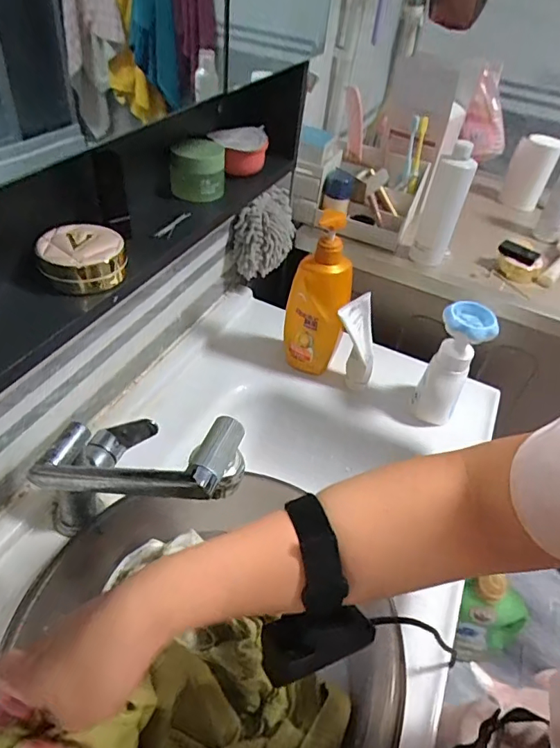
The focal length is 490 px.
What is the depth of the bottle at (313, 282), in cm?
75.4
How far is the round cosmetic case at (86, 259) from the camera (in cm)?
44.6
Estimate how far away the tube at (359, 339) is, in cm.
78.5
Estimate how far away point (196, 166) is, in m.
0.570
